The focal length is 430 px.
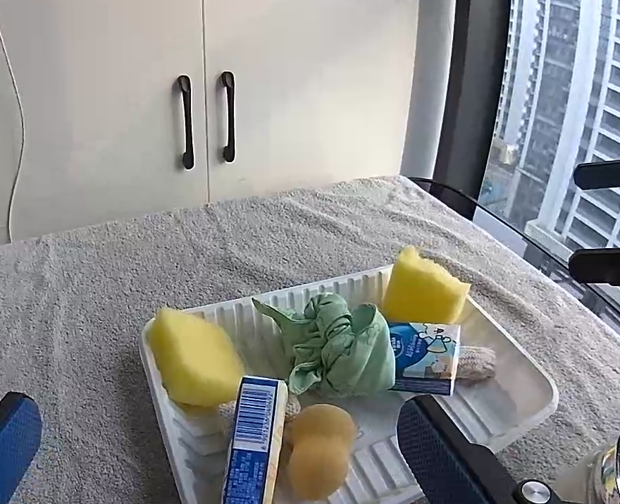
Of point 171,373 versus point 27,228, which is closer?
point 171,373

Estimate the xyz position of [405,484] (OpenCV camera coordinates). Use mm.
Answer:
(67, 143, 242)

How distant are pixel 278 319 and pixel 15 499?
0.219 meters

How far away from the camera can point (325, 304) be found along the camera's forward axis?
0.296 m

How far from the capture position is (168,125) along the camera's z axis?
53.0 cm

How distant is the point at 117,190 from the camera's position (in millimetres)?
534

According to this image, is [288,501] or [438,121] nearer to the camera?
[288,501]

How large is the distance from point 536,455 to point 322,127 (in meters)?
0.543

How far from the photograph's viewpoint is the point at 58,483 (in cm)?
20.4

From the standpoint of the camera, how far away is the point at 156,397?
0.242 m

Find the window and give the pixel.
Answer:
[593,105]

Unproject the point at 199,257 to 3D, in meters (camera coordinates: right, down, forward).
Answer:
(-0.111, 0.005, 0.427)

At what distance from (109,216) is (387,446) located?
1.527 feet

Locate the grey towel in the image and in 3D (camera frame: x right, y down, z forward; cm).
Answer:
[94,317], at (-18.3, 5.6, 33.4)

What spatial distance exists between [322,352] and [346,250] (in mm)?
201

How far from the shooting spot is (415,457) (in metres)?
0.101

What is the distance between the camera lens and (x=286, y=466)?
24.2 cm

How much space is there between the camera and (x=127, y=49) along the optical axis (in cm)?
45.2

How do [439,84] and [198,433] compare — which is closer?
[198,433]
